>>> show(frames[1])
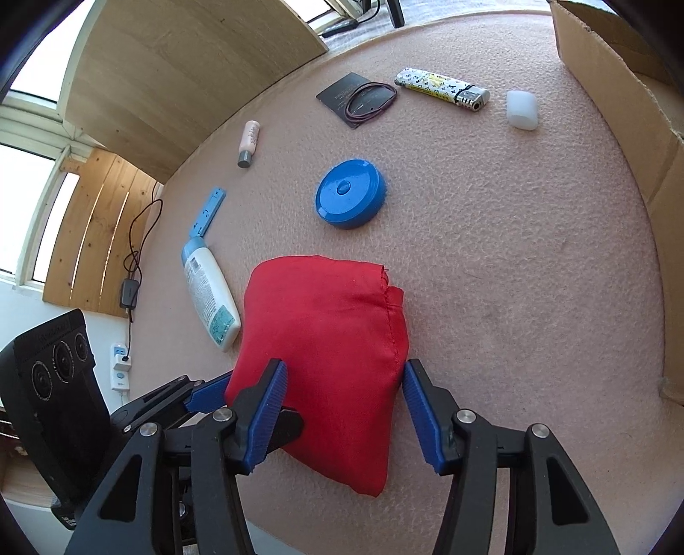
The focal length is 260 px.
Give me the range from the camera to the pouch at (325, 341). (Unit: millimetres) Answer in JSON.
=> {"result_mm": 123}
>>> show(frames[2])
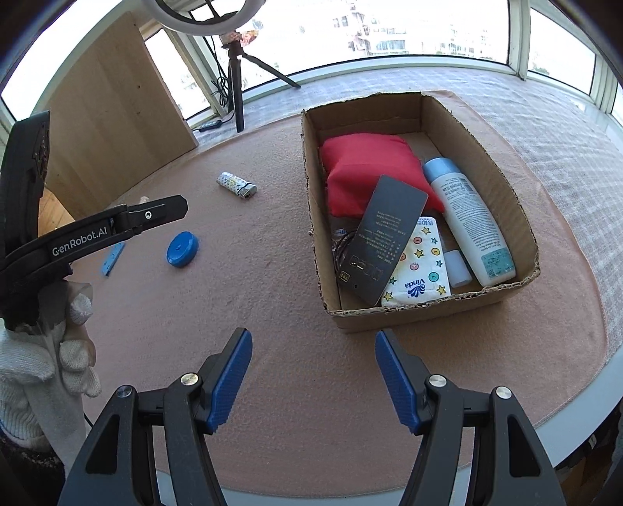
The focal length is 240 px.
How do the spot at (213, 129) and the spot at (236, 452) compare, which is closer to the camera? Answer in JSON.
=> {"result": "spot at (236, 452)"}
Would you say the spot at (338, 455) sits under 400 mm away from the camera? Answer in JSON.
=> {"result": true}
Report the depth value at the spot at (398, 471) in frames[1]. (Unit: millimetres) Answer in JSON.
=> {"result_mm": 122}
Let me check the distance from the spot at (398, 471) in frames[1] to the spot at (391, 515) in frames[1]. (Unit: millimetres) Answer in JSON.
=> {"result_mm": 34}
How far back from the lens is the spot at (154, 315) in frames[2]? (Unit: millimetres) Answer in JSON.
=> {"result_mm": 259}
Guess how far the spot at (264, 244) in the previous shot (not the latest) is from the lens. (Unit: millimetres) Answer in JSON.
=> {"result_mm": 216}
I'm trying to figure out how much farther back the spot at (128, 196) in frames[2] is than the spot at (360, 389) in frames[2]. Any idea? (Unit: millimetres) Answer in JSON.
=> {"result_mm": 274}
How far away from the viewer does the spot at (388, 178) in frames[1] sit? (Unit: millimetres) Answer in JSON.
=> {"result_mm": 158}
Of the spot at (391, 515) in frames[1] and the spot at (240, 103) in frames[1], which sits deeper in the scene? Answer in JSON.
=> {"result": "spot at (240, 103) in frames[1]"}
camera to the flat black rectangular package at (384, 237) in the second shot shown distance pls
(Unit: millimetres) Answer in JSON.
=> {"result_mm": 175}
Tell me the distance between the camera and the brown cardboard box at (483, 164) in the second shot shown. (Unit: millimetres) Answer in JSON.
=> {"result_mm": 167}
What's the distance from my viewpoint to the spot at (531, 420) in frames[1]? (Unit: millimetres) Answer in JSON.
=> {"result_mm": 91}
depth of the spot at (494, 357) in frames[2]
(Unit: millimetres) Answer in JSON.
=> {"result_mm": 149}
